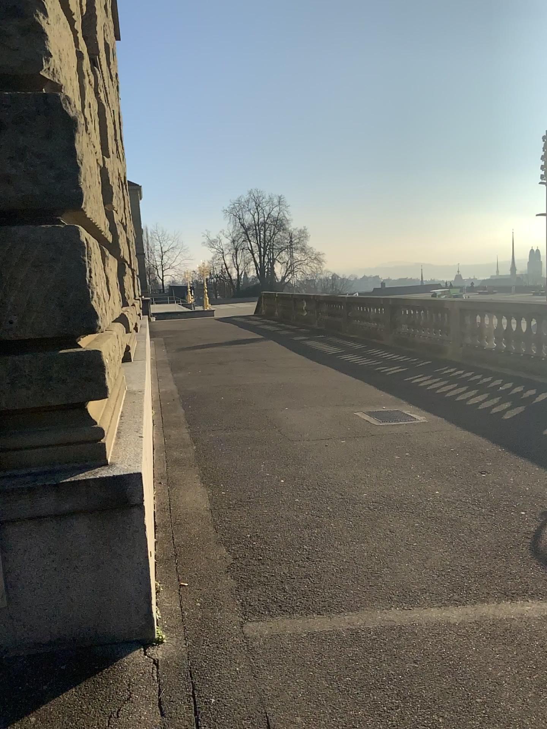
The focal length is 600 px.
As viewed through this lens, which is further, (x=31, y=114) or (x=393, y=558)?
(x=393, y=558)

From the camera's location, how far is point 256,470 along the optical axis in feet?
14.9

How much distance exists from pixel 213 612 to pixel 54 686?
2.47 feet

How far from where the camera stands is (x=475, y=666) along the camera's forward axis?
2340 mm

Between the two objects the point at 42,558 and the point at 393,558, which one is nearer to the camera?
the point at 42,558

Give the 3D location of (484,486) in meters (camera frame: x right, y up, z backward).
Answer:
(1.46, -0.90, -4.16)

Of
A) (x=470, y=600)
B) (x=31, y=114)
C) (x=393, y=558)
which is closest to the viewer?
(x=31, y=114)

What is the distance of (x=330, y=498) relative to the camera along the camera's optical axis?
13.2 ft

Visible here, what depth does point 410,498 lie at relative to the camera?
3.97 metres

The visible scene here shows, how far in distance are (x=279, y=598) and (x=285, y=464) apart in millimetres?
1819

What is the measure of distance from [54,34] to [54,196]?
24.8 inches

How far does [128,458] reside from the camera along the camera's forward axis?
2658 millimetres

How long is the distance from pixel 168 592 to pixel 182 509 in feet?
3.06

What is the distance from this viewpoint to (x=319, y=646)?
8.16 ft

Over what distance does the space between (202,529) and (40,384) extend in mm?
1626

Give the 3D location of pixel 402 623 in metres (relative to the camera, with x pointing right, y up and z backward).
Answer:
(0.56, -1.16, -2.63)

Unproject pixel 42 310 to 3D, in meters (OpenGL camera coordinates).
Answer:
(-0.93, 0.19, -2.44)

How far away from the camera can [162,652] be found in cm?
247

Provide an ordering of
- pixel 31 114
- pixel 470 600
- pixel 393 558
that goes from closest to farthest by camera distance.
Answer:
1. pixel 31 114
2. pixel 470 600
3. pixel 393 558

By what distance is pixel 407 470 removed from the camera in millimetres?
4465

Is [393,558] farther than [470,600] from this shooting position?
Yes

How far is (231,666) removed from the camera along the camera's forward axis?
2332mm

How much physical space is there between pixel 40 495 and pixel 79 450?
0.24 meters
